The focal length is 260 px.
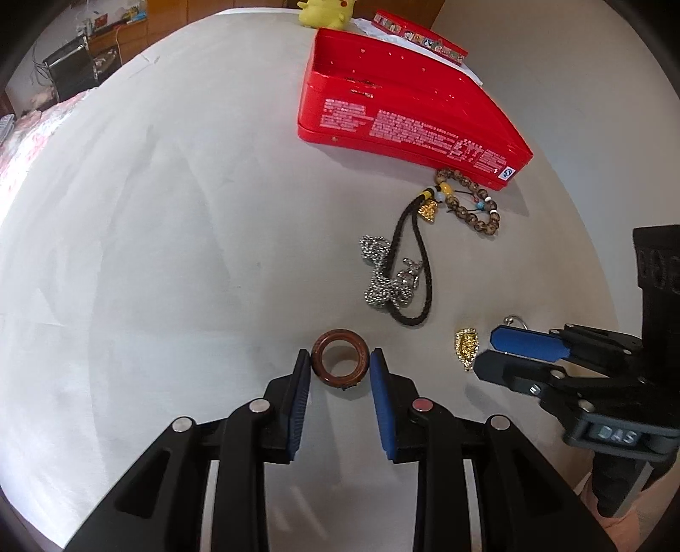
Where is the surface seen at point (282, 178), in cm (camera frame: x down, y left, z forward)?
(-8.2, 4.3, 17.8)

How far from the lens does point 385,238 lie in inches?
7.09

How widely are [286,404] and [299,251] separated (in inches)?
3.92

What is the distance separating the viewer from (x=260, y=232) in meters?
0.156

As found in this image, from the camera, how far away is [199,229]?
0.146m

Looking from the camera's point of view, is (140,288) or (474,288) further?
(474,288)

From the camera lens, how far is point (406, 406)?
79 millimetres

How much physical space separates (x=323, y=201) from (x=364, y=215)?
0.104 ft

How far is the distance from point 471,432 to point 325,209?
15.8 centimetres

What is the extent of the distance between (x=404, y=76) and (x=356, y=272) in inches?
14.36

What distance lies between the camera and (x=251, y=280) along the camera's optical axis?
0.143 meters

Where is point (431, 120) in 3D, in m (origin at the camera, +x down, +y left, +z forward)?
(-0.143, -0.077, 0.179)

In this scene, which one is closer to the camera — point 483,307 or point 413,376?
point 413,376

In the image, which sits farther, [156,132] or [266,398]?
[156,132]

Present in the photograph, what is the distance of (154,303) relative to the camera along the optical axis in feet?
0.400

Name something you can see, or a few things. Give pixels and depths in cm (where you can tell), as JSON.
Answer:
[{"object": "brown wooden ring", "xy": [316, 362]}, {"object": "open red tin box", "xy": [404, 127], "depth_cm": 18.7}, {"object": "yellow plush toy", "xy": [324, 13]}, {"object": "narrow red box", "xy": [419, 36]}]

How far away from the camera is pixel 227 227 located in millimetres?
152

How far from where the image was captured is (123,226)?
131mm
